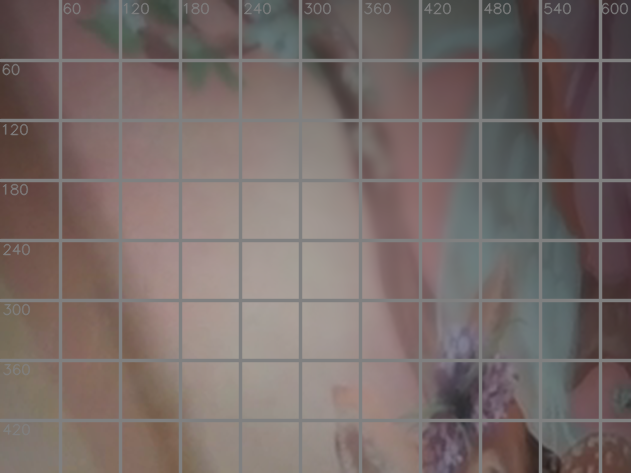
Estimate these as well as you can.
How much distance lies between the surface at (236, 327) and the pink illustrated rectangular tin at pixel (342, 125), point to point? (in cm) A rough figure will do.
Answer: 2 cm.
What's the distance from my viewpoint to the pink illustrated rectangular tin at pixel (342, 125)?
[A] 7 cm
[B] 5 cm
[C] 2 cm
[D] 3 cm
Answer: A
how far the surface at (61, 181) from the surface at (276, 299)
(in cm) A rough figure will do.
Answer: 2 cm.
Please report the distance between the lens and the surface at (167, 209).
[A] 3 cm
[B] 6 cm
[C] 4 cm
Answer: B
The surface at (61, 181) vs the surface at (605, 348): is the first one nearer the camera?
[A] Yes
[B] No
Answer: A
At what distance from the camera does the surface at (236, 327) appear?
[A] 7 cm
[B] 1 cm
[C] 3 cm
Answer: A
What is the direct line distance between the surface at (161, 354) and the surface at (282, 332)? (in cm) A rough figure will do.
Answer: 1 cm.
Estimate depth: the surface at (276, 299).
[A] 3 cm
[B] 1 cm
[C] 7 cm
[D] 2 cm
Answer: C
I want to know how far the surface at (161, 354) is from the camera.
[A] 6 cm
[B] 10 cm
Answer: A
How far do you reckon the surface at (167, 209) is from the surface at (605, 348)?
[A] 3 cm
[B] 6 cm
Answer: B
